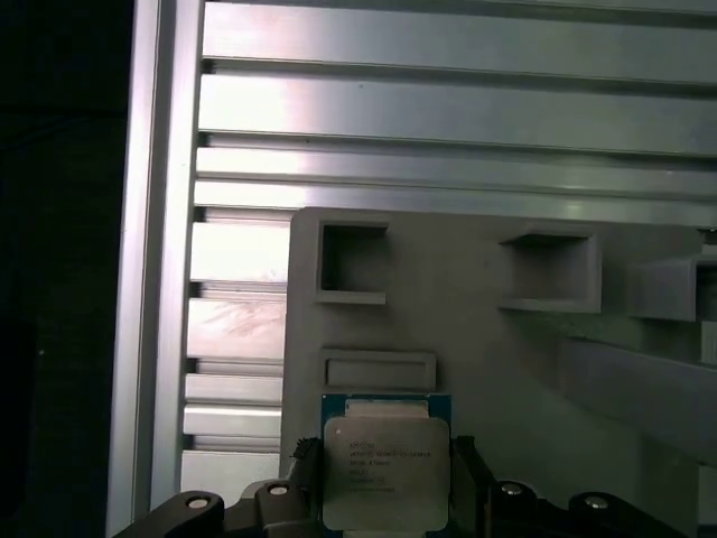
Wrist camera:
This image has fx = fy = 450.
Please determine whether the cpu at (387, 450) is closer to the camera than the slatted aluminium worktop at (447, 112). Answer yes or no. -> yes
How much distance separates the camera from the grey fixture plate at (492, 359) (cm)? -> 22.8cm
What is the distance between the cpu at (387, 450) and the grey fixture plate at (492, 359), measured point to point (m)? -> 0.099m
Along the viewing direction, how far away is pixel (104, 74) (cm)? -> 104.2cm
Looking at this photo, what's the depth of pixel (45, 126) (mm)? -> 1043mm
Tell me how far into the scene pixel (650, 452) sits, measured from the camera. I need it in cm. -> 23.0cm
